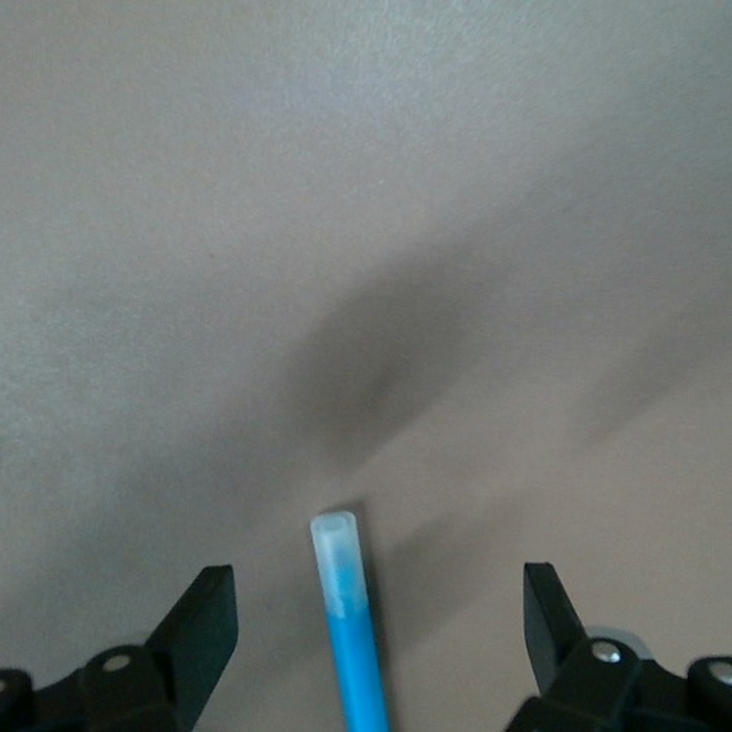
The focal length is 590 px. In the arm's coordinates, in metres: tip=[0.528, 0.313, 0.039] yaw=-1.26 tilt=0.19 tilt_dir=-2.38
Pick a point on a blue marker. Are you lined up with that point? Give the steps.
Blue marker: pixel (334, 529)
Going straight down, the gripper lands at: (375, 503)
Offset right in the image ≈ -0.015 m
Offset up in the image ≈ -0.007 m
Image right, in the arm's axes = (cos(yaw), sin(yaw)) = (cos(-1.26), sin(-1.26)) = (0.306, -0.952)
Image up, in the arm's axes = (-sin(yaw), cos(yaw)) = (0.952, 0.306)
Move = offset right × image right + offset up × image up = -0.015 × (0.306, -0.952) + (-0.007) × (0.952, 0.306) = (-0.011, 0.012) m
Goal = tip + move = (0.528, 0.313) + (-0.011, 0.012) = (0.517, 0.325) m
Length of the move = √((-0.011)² + 0.012²) = 0.016 m
Lined up (within 0.02 m)? 0.016 < 0.02, so yes
